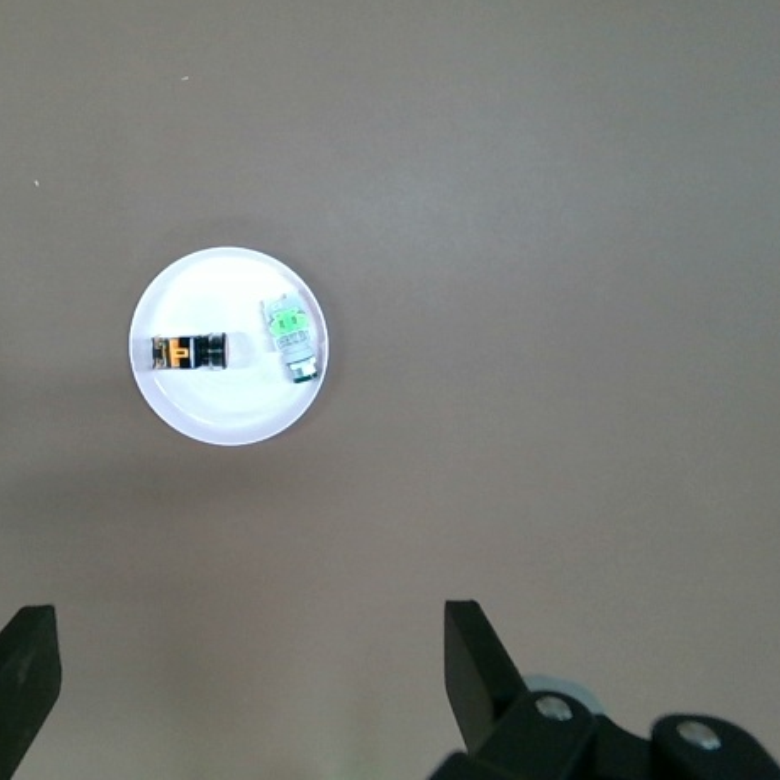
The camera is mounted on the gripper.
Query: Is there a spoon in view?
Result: No, there is no spoon in view.
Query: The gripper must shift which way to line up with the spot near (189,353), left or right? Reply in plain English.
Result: Measured against the claw, the spot near (189,353) lies left.
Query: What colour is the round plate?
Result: White
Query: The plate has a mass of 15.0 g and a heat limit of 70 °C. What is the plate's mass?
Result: The plate's mass is 15.0 g.
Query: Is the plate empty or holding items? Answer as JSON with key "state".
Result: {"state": "holding items"}
